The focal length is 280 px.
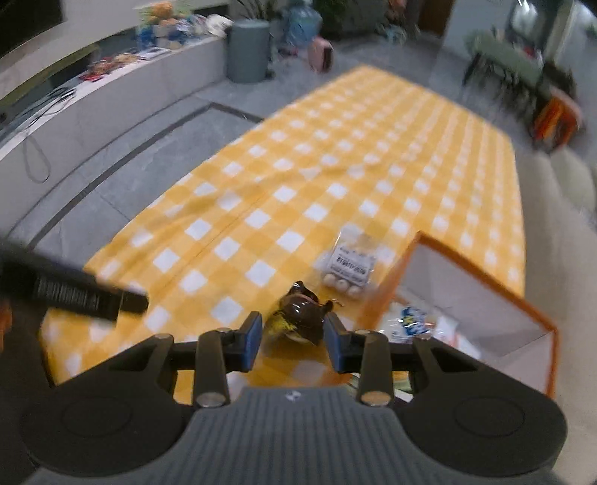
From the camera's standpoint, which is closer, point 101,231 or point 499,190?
point 499,190

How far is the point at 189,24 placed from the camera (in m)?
1.193

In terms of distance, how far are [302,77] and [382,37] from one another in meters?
2.605

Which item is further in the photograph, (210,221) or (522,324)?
(210,221)

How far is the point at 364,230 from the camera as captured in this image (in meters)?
0.397

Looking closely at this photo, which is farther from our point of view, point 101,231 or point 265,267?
point 101,231

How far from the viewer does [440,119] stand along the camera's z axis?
67.9 cm

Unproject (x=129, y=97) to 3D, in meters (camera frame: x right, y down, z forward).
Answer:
(-0.827, -0.726, 1.065)

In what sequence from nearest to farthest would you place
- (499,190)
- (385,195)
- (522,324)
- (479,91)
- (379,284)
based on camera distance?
(522,324) → (379,284) → (385,195) → (499,190) → (479,91)

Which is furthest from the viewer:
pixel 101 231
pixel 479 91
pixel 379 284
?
pixel 479 91

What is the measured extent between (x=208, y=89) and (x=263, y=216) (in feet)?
4.829

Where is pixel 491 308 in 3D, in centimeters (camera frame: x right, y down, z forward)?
(21.3, 7.1, 25.1)

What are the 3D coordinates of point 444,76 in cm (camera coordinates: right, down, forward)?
(166.5, -190.2, 247.2)

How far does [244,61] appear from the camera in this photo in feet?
4.652

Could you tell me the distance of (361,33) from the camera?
2.750m

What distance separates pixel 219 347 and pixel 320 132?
52.7 centimetres

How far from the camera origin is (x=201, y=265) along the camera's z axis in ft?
1.103

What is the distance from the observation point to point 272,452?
0.128 feet

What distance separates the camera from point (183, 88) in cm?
133.7

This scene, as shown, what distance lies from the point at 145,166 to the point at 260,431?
121.4 cm

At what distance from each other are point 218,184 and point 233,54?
1.453 meters

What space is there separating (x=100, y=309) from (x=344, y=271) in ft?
0.876

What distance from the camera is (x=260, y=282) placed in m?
0.334
